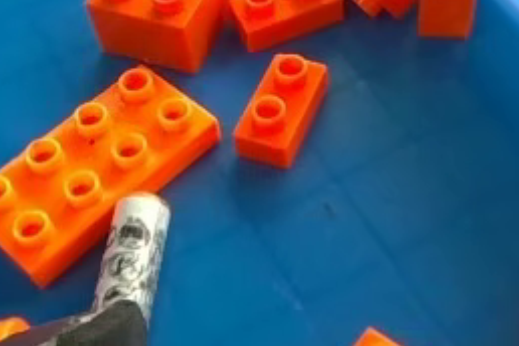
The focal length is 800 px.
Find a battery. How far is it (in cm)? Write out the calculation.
Pixel: (129, 254)
Endpoints: (105, 252), (162, 264)
Span in pixels = sqrt((162 - 105)**2 + (264 - 252)**2) = 58 px
Physical span ~ 1.3 cm
Distance from the camera = focal length * physical span / span in pixels = 800 * 1.3 / 58 = 17.9 cm
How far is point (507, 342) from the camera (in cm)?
17.8
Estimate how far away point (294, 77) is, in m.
0.21
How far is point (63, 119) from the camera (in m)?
0.21
